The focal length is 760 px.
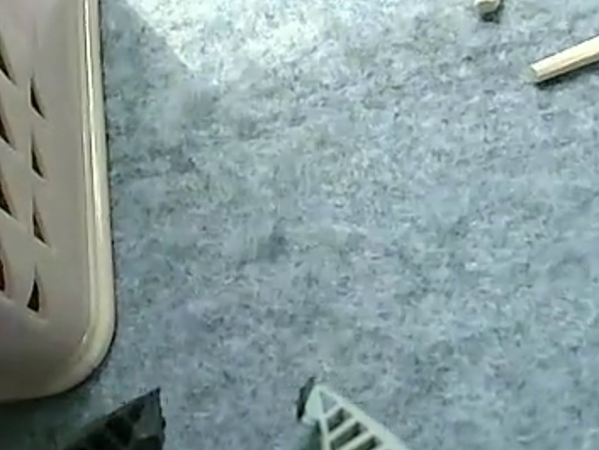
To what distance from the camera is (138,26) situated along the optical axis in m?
0.216

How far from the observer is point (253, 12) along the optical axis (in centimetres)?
21.2

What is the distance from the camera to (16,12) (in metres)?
0.166

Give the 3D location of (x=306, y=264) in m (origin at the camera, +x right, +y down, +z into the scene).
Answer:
(0.002, 0.009, 0.182)

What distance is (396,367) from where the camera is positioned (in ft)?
0.559

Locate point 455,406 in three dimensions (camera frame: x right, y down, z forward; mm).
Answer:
(33, 39, 165)

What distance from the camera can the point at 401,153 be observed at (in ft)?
0.621

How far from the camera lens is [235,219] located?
0.621ft

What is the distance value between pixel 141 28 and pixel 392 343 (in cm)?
11.3

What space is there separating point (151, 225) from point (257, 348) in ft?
0.142

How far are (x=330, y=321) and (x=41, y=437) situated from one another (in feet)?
0.245

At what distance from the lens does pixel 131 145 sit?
0.664 ft

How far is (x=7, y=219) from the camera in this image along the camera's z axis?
14.2 centimetres

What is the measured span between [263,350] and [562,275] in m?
0.067

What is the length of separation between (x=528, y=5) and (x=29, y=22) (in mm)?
119

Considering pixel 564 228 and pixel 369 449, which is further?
pixel 564 228

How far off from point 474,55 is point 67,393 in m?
0.128

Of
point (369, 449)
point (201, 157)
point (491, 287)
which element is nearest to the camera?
point (369, 449)

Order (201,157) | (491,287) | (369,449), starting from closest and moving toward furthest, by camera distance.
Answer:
(369,449)
(491,287)
(201,157)

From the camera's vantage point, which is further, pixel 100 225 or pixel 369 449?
pixel 100 225

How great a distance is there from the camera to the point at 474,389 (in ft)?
0.546

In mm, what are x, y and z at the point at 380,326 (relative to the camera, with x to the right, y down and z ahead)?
(18, 23, 174)

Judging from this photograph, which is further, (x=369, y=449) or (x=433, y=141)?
(x=433, y=141)
